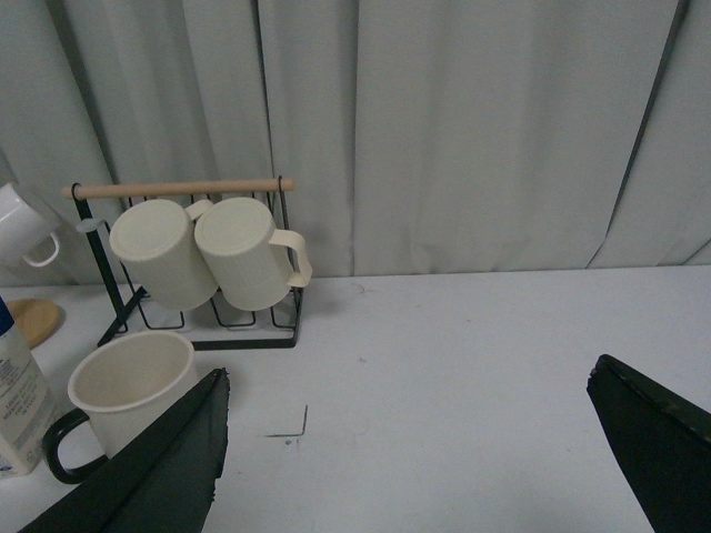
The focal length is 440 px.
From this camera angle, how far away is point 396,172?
0.530 meters

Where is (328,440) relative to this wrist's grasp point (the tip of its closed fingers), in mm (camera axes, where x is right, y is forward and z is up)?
(-33, 298, -130)

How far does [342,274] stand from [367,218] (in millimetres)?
102

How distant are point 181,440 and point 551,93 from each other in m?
0.523

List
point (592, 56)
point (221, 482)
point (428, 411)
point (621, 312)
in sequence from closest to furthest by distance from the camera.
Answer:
point (221, 482) < point (428, 411) < point (592, 56) < point (621, 312)

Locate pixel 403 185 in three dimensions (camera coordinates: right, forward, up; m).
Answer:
(0.058, 0.542, 0.105)

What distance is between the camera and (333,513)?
1.113 feet

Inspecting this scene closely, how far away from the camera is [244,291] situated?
17.85 inches

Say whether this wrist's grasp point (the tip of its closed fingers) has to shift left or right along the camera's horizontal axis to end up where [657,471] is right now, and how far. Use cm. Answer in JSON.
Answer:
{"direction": "right", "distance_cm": 4.7}

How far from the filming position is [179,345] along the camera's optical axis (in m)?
0.382

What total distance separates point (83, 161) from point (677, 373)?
0.698m

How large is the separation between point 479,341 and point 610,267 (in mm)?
270

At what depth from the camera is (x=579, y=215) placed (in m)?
0.574

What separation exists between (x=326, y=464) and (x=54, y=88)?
476 mm

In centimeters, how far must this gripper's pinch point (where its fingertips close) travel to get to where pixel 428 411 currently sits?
34.7

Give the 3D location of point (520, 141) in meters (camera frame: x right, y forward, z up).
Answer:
(0.191, 0.511, 0.151)

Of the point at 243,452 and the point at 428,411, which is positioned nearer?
the point at 243,452

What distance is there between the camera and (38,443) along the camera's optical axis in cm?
38.4

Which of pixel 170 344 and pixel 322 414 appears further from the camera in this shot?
pixel 322 414

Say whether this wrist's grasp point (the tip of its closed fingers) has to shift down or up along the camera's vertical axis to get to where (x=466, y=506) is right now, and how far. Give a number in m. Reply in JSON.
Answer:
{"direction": "down", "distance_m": 0.160}

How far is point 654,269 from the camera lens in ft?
2.085

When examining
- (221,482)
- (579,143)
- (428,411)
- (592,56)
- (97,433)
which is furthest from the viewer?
(579,143)

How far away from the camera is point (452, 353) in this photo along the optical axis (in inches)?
19.46

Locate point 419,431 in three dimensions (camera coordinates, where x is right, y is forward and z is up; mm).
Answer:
(58, 404, -146)

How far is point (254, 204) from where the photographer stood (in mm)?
435

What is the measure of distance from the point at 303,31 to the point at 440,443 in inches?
16.32

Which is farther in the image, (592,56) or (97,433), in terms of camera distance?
(592,56)
